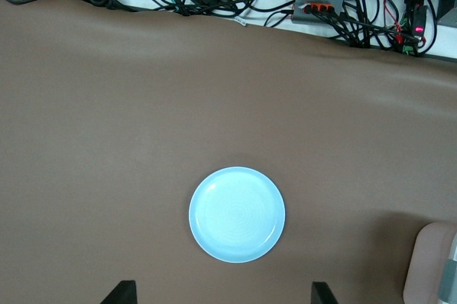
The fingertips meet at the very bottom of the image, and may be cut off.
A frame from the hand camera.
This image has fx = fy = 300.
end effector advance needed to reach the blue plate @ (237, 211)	42.2 centimeters
